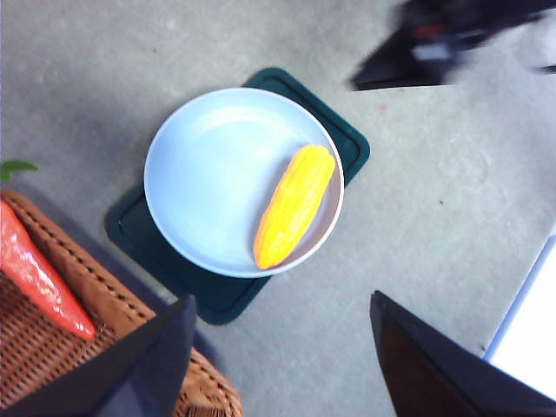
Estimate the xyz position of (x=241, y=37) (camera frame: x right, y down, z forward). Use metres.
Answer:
(-0.053, -0.209, 0.483)

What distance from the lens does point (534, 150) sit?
0.51 metres

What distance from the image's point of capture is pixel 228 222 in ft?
1.37

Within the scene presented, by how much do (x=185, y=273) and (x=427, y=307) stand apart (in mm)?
261

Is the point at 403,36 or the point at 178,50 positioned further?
the point at 178,50

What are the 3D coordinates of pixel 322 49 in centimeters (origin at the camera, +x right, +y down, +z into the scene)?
(4.8, -20.0, 49.7)

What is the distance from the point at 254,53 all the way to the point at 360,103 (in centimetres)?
14.3

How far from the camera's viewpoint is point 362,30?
51.4 centimetres

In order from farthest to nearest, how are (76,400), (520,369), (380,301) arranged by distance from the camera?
(520,369) → (380,301) → (76,400)

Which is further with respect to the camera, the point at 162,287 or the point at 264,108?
the point at 264,108

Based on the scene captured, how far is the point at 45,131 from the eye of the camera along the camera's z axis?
16.36 inches

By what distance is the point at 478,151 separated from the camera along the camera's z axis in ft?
1.62

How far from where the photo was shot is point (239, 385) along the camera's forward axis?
38.0cm

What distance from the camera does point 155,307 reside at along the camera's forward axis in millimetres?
386

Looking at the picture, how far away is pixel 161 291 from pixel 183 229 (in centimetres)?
6.4

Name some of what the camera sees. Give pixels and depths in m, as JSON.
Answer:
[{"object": "red-orange carrot", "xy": [39, 278], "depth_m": 0.328}, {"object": "corn", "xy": [295, 203], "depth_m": 0.394}, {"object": "light-blue plate", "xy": [208, 174], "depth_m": 0.428}, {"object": "flat black tray", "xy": [348, 143], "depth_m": 0.465}, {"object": "wicker basket", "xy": [51, 365], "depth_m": 0.349}]

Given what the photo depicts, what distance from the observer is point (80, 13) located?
0.46m

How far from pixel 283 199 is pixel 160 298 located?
0.16m
